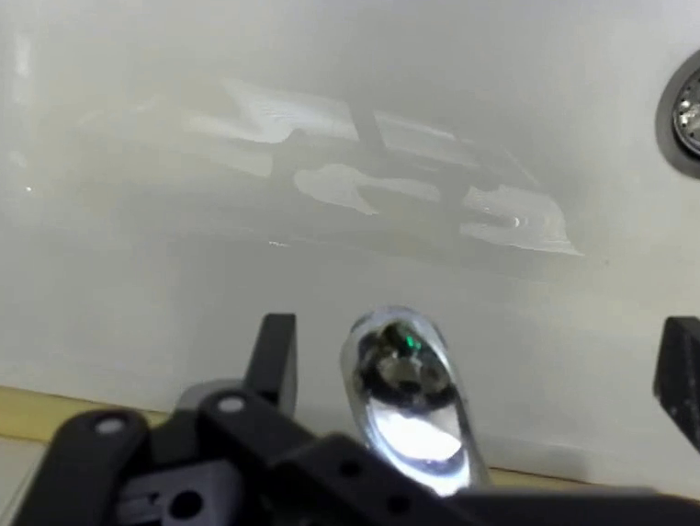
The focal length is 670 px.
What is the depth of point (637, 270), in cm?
56.9
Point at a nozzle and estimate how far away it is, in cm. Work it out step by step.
Pixel: (412, 402)
Opposite edges: (355, 420), (460, 387)
Span in the image = sqrt((460 - 355)^2 + (420 - 387)^2) = 110 px
Real span: about 2.7 cm
Depth = focal length * real span / span in the image = 670 * 2.7 / 110 = 16.4 cm
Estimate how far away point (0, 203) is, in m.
0.50
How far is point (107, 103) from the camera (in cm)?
49.5
